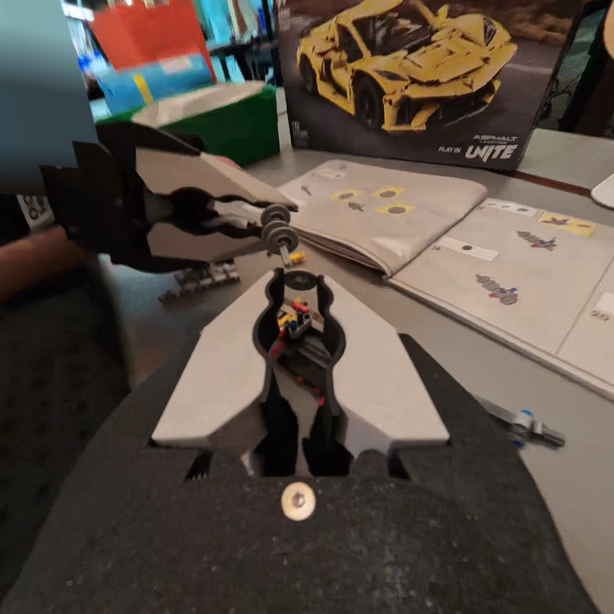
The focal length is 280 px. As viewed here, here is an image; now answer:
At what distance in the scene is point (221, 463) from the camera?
58 millimetres

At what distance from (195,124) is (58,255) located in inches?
11.17

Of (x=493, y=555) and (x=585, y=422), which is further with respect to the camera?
(x=585, y=422)

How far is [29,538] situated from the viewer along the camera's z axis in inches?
5.77

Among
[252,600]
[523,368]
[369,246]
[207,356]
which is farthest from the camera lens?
[369,246]

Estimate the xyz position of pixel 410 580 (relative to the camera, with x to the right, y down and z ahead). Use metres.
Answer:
(0.015, 0.040, 0.041)

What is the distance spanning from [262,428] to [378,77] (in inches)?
19.61

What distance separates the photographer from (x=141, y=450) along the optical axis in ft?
0.200

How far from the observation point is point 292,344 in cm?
23.3

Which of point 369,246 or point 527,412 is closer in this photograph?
point 527,412

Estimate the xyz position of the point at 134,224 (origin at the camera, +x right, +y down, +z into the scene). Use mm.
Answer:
(-116, -55, 186)

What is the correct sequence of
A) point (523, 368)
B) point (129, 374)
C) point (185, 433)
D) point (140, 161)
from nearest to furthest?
point (185, 433), point (140, 161), point (523, 368), point (129, 374)

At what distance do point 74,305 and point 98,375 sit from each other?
0.349ft

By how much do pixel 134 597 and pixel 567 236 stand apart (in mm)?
379

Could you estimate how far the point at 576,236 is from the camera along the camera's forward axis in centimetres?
27.4

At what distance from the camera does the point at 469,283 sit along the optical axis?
0.251m

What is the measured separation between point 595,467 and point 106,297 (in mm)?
419

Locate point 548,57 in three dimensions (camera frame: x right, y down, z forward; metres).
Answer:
(0.256, -0.265, 0.302)

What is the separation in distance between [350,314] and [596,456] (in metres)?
0.175

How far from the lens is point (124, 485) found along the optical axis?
0.180 ft

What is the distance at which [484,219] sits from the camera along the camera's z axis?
0.311 metres

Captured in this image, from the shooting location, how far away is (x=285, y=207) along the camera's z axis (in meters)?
0.171

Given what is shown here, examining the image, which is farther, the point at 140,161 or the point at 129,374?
the point at 129,374
